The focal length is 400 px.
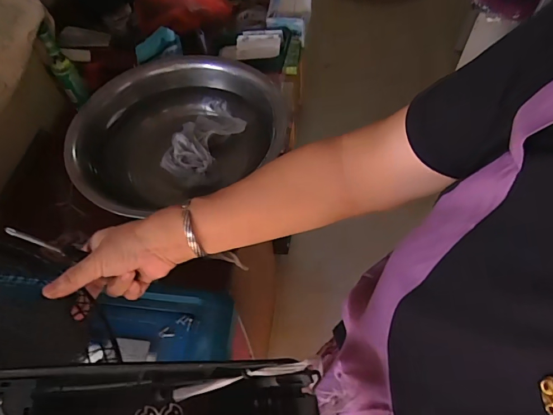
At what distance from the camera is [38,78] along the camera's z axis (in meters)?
0.722

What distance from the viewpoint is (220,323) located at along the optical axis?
46.0 centimetres

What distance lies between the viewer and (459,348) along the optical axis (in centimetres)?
21.2

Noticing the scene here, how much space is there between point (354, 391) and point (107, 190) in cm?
44.2

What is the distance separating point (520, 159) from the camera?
0.629 ft

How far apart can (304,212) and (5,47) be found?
1.796 ft

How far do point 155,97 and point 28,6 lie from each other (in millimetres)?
227

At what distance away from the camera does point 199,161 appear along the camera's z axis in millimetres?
641

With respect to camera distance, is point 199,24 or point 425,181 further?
point 199,24

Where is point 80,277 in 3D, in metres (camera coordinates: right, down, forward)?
(-0.189, 0.068, 0.382)

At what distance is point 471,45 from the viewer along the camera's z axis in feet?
5.806

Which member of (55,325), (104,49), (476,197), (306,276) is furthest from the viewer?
(306,276)

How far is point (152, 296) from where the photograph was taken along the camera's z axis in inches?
18.93

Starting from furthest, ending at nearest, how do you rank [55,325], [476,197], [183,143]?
[183,143]
[55,325]
[476,197]

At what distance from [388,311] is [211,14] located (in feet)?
2.638

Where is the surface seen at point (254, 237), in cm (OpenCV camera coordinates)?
(-2.2, 3.0, 39.6)

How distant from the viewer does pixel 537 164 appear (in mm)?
187

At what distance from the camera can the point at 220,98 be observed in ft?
2.389

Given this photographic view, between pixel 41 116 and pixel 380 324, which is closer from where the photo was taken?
pixel 380 324

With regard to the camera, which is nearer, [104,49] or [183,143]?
[183,143]

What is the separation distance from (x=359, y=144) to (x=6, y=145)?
605mm

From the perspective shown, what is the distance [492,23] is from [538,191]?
1.859 m

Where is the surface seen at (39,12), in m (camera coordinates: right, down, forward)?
(-0.380, -0.313, 0.634)
